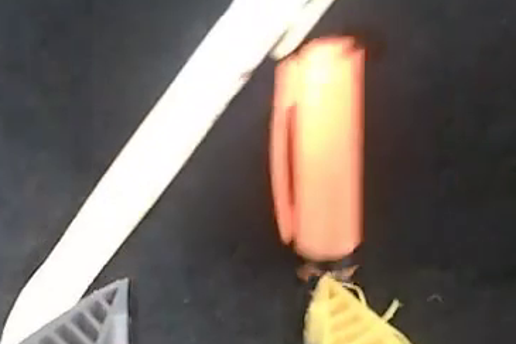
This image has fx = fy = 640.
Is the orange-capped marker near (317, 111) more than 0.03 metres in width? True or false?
False.
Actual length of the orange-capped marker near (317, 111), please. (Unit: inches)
1.9 inches.
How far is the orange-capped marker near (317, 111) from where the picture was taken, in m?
0.126 metres.
